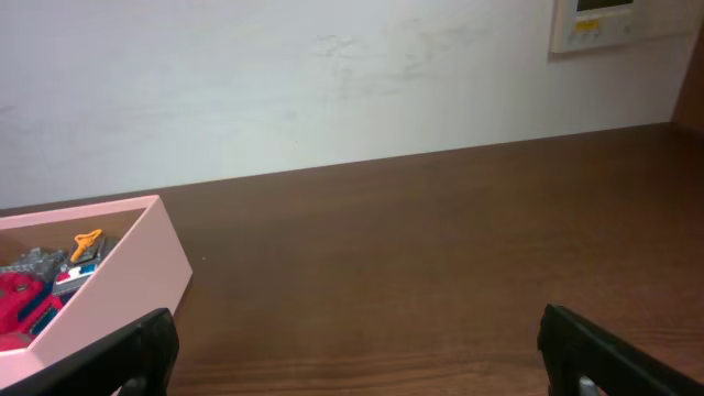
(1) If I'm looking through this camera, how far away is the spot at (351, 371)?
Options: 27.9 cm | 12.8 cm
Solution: 27.9 cm
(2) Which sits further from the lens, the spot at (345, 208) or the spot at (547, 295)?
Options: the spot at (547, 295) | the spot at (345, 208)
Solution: the spot at (345, 208)
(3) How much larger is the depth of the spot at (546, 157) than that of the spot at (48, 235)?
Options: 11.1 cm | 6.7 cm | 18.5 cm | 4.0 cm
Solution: 18.5 cm
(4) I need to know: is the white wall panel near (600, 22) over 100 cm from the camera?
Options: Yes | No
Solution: No
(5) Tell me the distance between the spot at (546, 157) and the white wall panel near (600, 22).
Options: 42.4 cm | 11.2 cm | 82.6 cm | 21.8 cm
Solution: 21.8 cm
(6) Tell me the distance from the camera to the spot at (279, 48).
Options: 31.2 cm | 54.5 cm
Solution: 54.5 cm
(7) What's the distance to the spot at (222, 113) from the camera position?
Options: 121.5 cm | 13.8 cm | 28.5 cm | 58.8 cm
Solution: 58.8 cm
